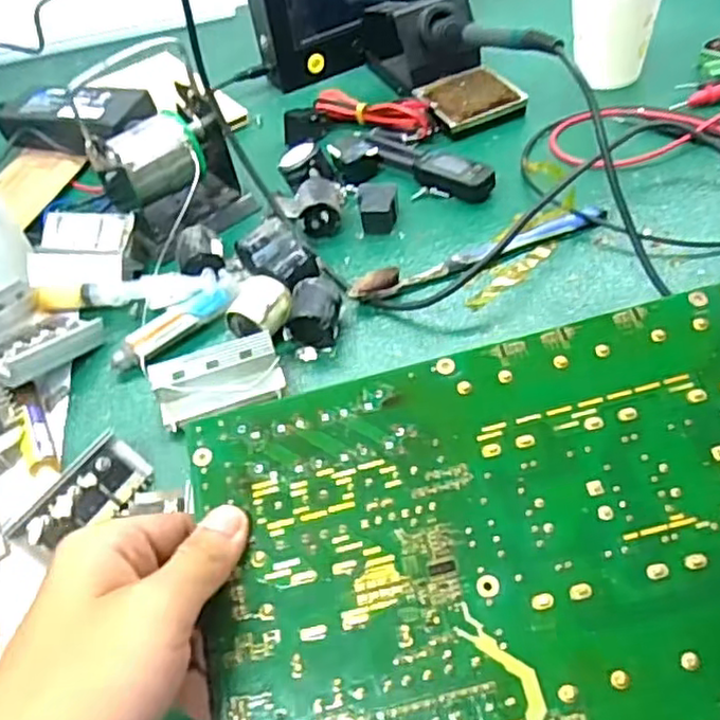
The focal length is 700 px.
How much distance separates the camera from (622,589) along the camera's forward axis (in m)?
0.247

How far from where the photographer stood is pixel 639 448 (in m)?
0.271

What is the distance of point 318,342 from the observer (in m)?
0.414

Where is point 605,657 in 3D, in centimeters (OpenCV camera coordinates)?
(8.3, 10.1, 23.8)

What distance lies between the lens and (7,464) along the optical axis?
38.6cm

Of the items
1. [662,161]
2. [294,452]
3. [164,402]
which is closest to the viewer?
[294,452]

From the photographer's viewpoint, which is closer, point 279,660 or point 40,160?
point 279,660

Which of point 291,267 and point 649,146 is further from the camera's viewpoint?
point 649,146

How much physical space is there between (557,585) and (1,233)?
0.419 metres

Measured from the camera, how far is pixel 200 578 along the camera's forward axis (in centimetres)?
23.9

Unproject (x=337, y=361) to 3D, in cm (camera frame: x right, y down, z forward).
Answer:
(-1.3, 0.1, 41.3)

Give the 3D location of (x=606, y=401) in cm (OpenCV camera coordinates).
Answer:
(9.9, 1.7, 28.3)

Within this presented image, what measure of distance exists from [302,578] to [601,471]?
0.121 metres

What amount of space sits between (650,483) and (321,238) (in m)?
0.303

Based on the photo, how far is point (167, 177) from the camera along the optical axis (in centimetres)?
48.3

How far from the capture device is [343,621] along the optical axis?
0.830 feet

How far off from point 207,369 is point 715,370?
24.9cm

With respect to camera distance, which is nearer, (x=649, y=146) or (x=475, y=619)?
(x=475, y=619)

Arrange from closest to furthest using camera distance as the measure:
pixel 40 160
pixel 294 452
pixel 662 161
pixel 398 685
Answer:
pixel 398 685 < pixel 294 452 < pixel 662 161 < pixel 40 160

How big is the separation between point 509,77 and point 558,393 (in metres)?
0.405

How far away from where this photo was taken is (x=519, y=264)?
45.1cm

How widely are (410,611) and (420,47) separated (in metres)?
0.474

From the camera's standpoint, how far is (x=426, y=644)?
0.810ft
